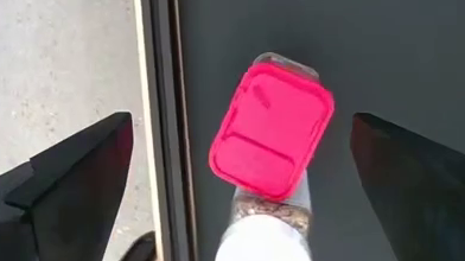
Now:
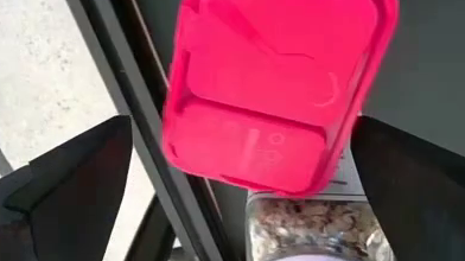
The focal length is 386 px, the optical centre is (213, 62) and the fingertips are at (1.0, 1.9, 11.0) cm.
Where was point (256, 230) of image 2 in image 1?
[237, 209]
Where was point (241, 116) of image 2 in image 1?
[255, 146]
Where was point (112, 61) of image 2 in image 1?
[161, 109]
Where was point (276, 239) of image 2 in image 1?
[247, 214]
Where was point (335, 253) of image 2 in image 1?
[282, 219]
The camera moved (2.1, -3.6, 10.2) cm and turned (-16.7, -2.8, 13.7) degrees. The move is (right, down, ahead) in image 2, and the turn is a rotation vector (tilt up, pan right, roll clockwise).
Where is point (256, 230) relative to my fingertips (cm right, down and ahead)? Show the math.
Same point in image 1: (237, 209)
Lens distortion: small
Corrected for the turn = (237, 209) rotated by (16.7, 2.8, -13.7) degrees = (273, 80)
Disparity in y = 80 − 230 = -150 px
Pixels from centre = 80 − 62 = 18 px
Depth = (focal length × move down − pixels from centre × move ahead) ÷ disparity = (386 × (-3.6) − 18 × 10.2) ÷ (-150) = (-1389.6 − 183.6) ÷ (-150) = -1573.2 ÷ (-150) = 10.5 cm
Right of the camera = (x − centre x) × depth ÷ focal length = (256 − 213) × 10.5 ÷ 386 = 1.2 cm
Down from the camera = (y − centre y) × depth ÷ focal length = (230 − 62) × 10.5 ÷ 386 = 4.6 cm
From the fingertips = (right, down, depth) − fingertips = (1.2, 4.6, 10.5) − (1.0, 1.9, 11.0) = (0.2, 2.7, -0.5) cm
Would closing now pinch that exact spot? no
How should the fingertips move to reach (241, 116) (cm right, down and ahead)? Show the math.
Same point in image 1: (255, 146)
Lens distortion: small
Corrected for the turn = (255, 146) rotated by (16.7, 2.8, -13.7) degrees = (279, 19)
Disparity in y = 19 − 116 = -97 px
Pixels from centre = 19 − 62 = -43 px
Depth = (focal length × move down − pixels from centre × move ahead) ÷ disparity = (386 × (-3.6) − (-43) × 10.2) ÷ (-97) = (-1389.6 − (-438.6)) ÷ (-97) = -951 ÷ (-97) = 9.8 cm
Right of the camera = (x − centre x) × depth ÷ focal length = (241 − 213) × 9.8 ÷ 386 = 0.7 cm
Down from the camera = (y − centre y) × depth ÷ focal length = (116 − 62) × 9.8 ÷ 386 = 1.4 cm
From the fingertips = (right, down, depth) − fingertips = (0.7, 1.4, 9.8) − (1.0, 1.9, 11.0) = (-0.3, -0.5, -1.2) cm
Would closing now pinch that exact spot? yes
